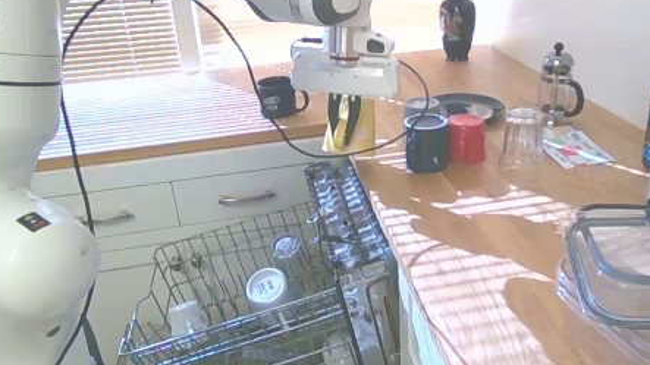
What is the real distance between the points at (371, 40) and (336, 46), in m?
0.062
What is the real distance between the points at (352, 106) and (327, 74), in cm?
7.5
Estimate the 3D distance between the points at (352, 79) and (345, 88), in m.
0.022
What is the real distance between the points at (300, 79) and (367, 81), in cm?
12.7
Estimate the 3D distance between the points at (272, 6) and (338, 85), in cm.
19.0
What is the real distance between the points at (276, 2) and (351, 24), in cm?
13.3
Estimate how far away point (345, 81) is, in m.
1.033
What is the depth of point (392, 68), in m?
1.000
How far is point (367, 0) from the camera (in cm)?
98.0
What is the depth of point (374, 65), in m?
1.014
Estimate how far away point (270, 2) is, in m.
0.931
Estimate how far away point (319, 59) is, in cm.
103.2
